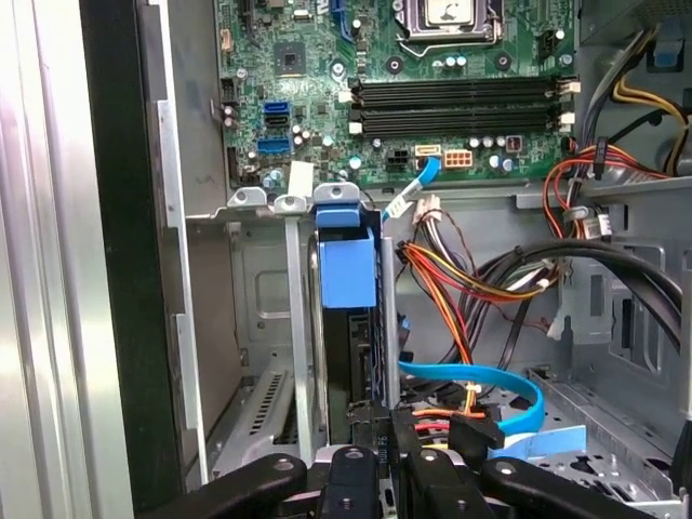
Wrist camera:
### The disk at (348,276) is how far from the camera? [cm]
17 centimeters

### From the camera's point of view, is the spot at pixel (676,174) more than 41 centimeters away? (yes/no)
no

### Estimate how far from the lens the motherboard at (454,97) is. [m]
0.30 meters

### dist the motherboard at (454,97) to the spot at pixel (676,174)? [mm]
162 millimeters

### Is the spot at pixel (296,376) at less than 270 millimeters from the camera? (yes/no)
yes

